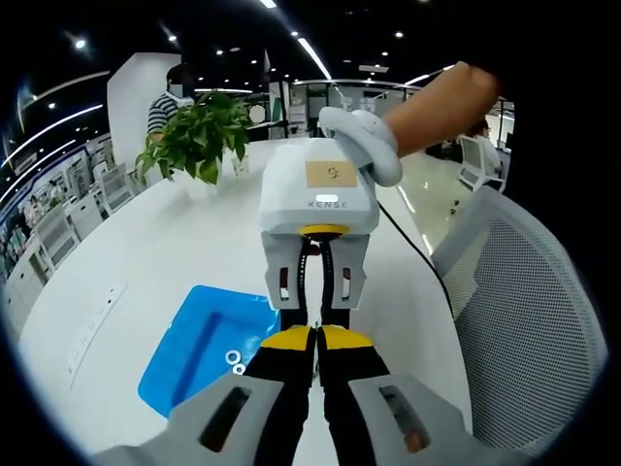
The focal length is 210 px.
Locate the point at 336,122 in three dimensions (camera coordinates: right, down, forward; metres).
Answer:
(0.012, -0.061, 0.101)

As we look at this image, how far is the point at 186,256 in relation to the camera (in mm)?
354

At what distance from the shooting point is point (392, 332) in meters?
0.219

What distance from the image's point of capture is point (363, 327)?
0.755 feet

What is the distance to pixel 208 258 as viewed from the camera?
34.9 centimetres

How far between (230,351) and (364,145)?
0.805 ft

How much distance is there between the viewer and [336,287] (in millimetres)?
158

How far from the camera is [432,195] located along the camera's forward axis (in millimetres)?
2530

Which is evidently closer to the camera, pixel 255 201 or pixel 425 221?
pixel 255 201

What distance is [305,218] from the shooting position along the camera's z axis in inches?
3.83

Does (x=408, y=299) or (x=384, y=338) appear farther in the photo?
(x=408, y=299)

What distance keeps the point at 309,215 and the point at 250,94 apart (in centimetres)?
603.8

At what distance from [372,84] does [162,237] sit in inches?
251.90

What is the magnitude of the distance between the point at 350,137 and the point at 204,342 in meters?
0.269

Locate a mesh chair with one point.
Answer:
[529, 321]

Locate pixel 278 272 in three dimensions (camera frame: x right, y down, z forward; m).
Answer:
(-0.028, 0.030, 0.158)

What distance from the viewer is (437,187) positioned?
2.763 meters

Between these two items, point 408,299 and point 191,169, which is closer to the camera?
point 408,299
